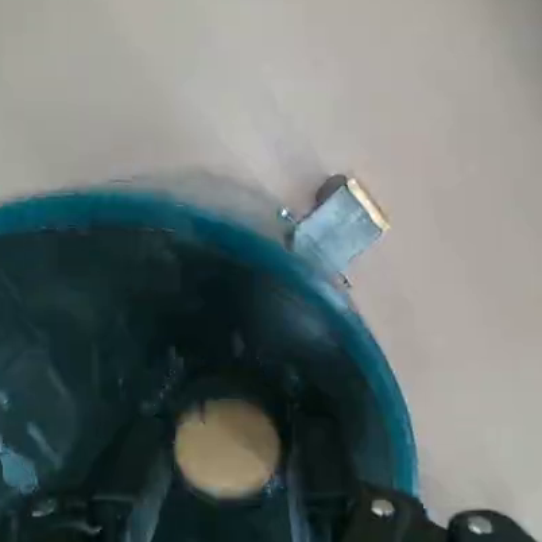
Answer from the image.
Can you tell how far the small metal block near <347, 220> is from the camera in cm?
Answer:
28.4 centimetres
